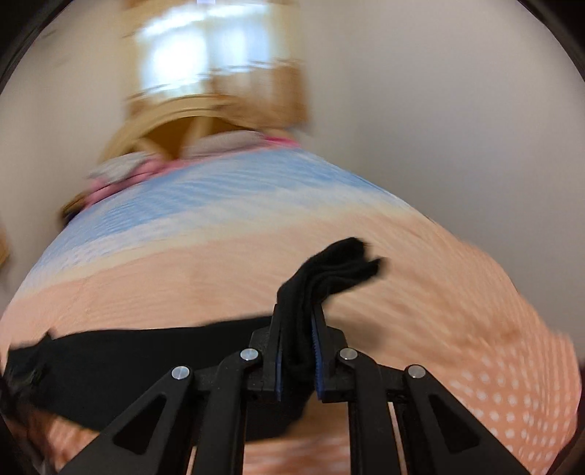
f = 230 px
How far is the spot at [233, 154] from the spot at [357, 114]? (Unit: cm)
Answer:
105.1cm
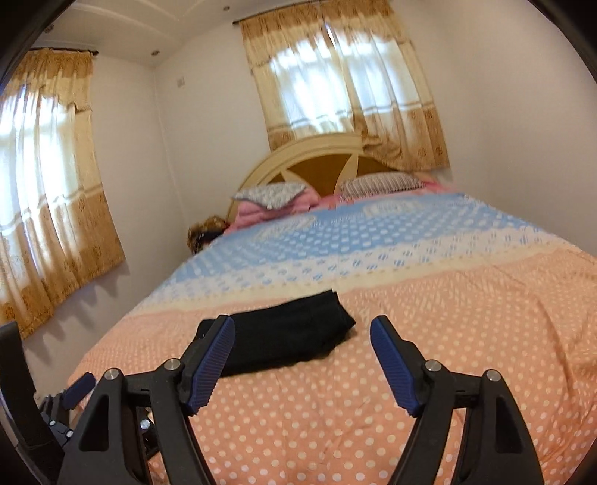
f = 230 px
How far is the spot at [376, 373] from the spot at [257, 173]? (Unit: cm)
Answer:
189.4cm
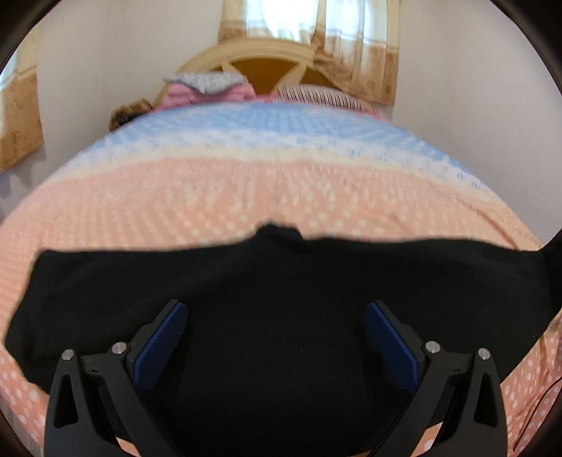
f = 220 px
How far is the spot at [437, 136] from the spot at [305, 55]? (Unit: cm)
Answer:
141.1cm
